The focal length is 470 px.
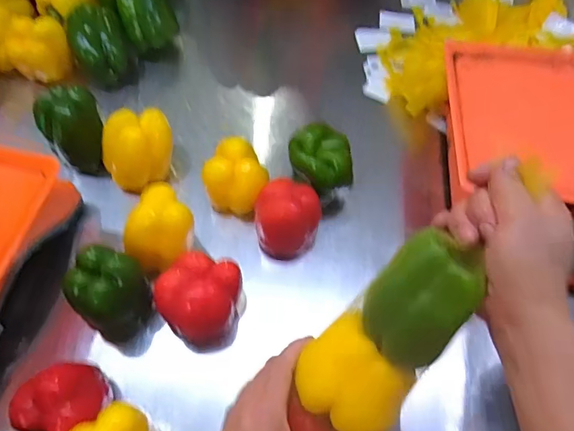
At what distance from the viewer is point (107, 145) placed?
1.937 feet

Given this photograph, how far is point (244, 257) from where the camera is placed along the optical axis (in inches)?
23.44

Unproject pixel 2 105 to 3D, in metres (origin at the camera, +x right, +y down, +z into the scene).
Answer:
(-0.475, -0.184, 0.777)

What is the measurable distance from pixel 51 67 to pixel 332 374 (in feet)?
2.04

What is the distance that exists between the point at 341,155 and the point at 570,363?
330mm

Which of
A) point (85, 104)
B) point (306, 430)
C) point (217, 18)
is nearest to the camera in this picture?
point (306, 430)

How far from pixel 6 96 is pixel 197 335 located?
57.3cm

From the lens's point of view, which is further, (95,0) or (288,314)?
(95,0)

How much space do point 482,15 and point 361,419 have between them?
71.8 centimetres

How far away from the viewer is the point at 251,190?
57.6 cm

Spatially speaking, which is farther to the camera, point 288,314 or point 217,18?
point 217,18

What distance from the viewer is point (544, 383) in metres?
0.30

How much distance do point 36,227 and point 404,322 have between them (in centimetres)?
42.2

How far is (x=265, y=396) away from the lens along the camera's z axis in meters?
0.38

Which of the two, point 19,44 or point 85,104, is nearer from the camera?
point 85,104

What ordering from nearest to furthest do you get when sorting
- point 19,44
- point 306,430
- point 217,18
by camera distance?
point 306,430 < point 19,44 < point 217,18

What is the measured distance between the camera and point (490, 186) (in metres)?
0.35

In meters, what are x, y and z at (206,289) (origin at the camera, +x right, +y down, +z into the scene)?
(-0.082, 0.075, 0.477)

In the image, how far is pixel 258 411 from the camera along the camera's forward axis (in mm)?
373

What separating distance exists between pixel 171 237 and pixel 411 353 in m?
0.29

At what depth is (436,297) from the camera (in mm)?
325

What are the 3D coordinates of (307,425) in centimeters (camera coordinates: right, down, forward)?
(1.7, 17.5, 38.9)

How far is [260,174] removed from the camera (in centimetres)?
57.8
